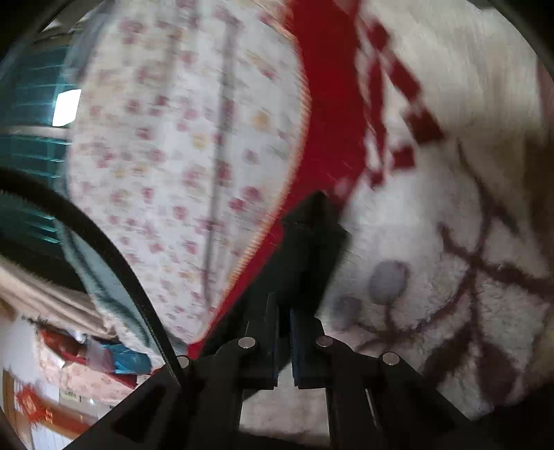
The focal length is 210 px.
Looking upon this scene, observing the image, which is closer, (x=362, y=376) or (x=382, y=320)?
(x=362, y=376)

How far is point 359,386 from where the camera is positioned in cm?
5.4

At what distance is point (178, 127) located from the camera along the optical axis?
0.895 ft

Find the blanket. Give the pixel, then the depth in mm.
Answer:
(432,214), 87 mm

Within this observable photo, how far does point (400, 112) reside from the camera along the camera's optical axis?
0.316 ft

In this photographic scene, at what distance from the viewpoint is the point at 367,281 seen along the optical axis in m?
0.11

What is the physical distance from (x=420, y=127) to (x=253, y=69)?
0.21 meters

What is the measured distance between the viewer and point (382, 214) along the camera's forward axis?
117mm

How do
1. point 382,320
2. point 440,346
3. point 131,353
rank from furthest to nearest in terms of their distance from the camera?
point 131,353, point 382,320, point 440,346

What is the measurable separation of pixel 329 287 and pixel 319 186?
0.353 ft

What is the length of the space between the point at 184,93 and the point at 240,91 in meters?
0.12

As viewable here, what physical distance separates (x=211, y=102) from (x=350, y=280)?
10.67 inches

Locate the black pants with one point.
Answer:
[307,238]

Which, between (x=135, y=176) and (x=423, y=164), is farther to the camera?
(x=135, y=176)

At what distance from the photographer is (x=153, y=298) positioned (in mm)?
479

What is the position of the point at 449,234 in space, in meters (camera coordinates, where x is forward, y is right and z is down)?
(0.075, 0.078, -0.005)

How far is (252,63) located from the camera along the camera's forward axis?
18.5 cm

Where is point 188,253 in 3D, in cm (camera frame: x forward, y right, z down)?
(35.3, -15.9, 1.3)

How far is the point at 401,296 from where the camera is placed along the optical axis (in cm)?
8.6
